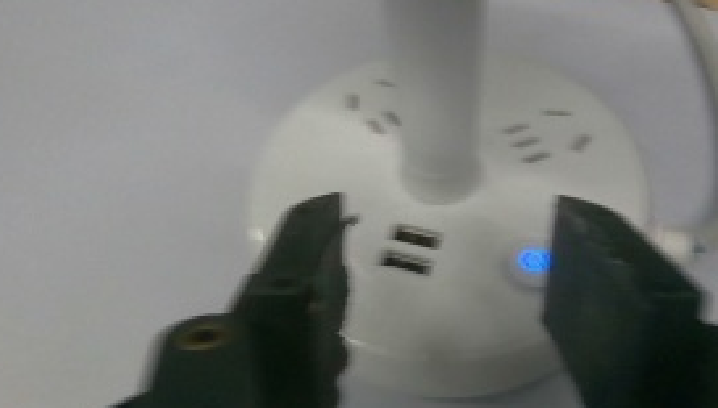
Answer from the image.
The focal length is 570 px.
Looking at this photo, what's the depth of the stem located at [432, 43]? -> 5 in
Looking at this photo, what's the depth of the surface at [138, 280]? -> 8 in
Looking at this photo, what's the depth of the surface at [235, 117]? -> 9 in
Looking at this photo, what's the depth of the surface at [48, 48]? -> 11 in
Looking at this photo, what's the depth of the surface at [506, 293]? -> 6 in
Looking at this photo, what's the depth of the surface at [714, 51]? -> 8 in
